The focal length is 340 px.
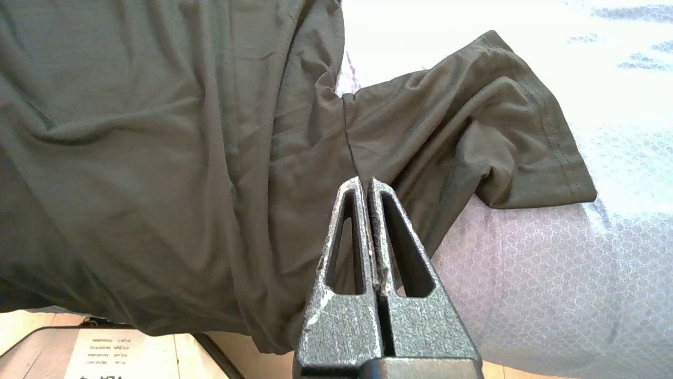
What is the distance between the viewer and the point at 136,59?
0.288 m

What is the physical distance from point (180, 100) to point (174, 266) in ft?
0.427

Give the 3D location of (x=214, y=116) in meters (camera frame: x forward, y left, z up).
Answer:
(0.257, 0.095, 0.057)

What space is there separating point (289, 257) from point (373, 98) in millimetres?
137

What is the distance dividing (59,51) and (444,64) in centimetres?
32.6

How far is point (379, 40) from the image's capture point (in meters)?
0.301

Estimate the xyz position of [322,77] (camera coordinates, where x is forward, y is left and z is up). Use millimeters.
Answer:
(274, 14, 92)

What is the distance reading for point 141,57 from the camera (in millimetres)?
289

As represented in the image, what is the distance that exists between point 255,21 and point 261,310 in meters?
0.253

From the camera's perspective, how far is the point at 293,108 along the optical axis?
0.273 metres

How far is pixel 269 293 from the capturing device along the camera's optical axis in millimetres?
253

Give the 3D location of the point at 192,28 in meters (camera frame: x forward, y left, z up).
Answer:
(0.298, 0.130, 0.144)

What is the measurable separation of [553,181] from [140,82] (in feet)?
1.110

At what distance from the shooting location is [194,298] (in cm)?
26.9

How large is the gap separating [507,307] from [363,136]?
163mm

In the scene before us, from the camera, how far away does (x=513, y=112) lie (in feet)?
0.852

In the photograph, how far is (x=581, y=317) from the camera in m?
0.245

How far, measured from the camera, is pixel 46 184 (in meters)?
0.247
